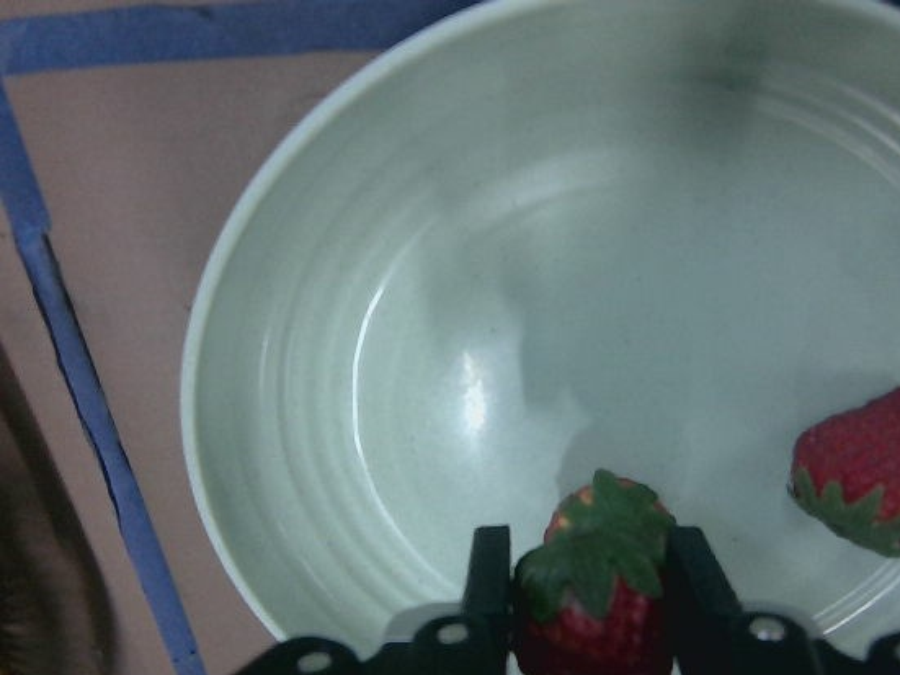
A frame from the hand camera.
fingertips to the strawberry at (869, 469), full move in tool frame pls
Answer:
right: 2.2 in, up: 0.9 in and forward: 0.0 in
